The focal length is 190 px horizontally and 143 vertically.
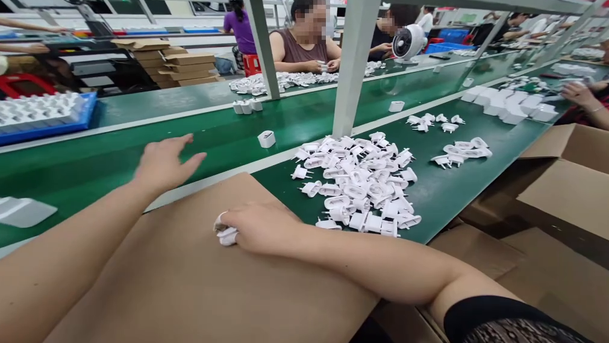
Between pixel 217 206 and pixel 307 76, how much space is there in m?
0.931

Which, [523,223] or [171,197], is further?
[523,223]

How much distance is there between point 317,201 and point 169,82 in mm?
2947

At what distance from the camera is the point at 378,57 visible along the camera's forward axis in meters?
1.468

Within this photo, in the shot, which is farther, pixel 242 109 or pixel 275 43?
pixel 275 43

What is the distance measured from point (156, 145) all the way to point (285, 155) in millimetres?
245

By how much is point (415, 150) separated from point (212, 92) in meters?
0.893

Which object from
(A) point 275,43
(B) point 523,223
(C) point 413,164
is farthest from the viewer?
(A) point 275,43

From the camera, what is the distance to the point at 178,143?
369 millimetres

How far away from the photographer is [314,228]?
0.830 feet

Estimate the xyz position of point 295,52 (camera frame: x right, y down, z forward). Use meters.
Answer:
(-0.053, -0.915, 1.018)

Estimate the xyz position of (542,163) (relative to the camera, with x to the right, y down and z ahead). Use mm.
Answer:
(772, -31, 528)

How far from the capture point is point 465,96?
72.2 cm

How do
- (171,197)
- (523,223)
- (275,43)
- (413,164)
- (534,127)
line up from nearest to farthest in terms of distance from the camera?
(171,197) < (413,164) < (534,127) < (523,223) < (275,43)

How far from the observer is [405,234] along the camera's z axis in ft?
1.058

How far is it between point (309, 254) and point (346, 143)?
350 mm

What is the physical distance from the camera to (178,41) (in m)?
2.334

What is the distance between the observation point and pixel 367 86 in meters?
1.584

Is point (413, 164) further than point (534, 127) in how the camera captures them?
No

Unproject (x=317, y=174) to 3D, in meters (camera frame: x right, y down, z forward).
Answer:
(0.032, 0.007, 0.427)

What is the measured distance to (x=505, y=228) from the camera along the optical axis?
2.348 ft

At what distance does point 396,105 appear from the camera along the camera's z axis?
645mm

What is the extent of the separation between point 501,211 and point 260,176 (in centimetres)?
94.2
